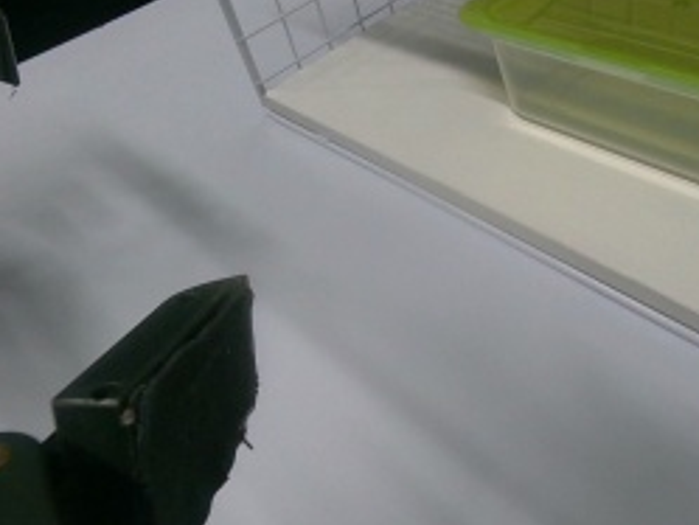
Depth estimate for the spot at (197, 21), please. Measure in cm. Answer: 47.7
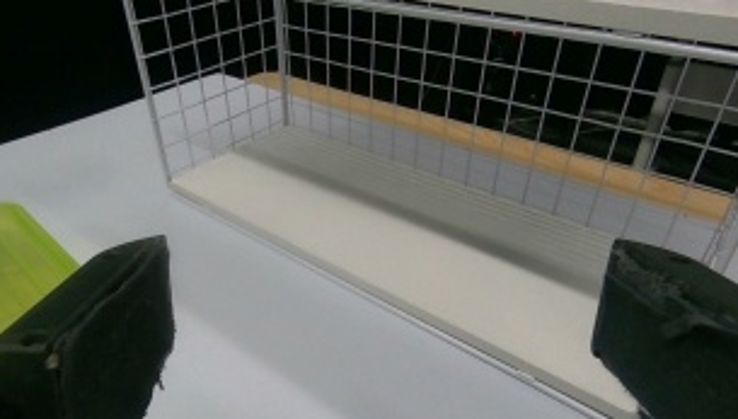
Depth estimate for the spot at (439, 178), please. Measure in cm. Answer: 47.0
